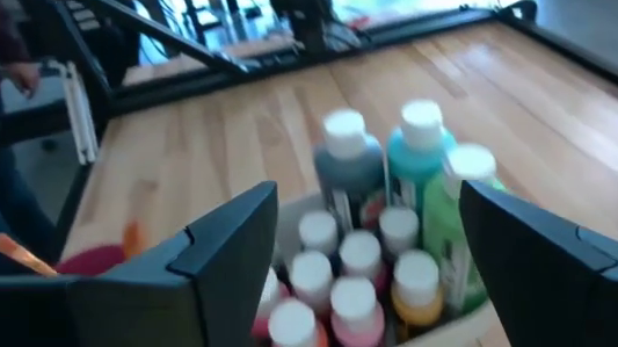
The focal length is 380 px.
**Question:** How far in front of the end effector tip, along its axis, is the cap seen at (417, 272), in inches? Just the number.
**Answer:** 3.6

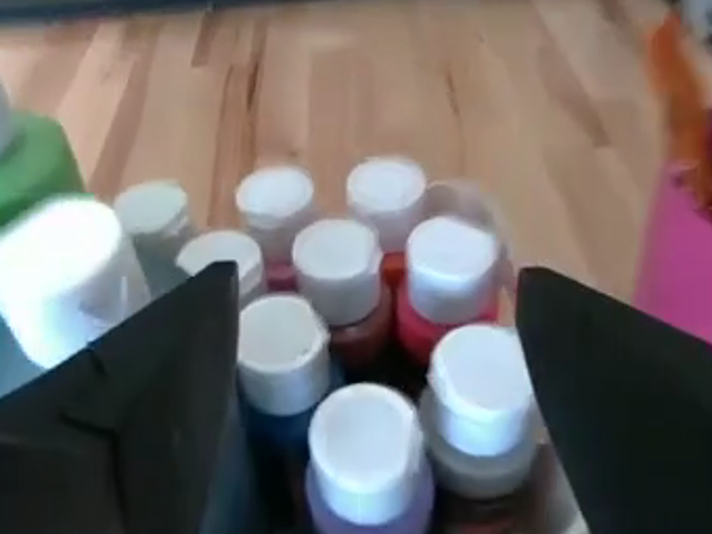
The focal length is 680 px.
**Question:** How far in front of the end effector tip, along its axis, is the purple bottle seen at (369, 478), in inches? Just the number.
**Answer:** 1.0

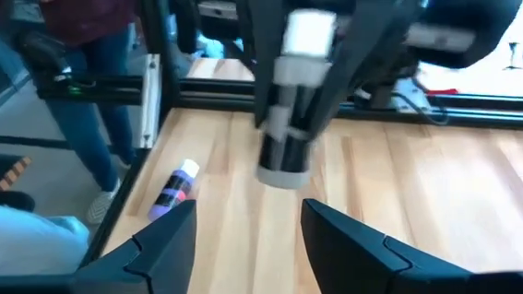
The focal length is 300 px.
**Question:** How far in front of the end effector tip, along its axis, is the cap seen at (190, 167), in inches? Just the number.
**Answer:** 11.7

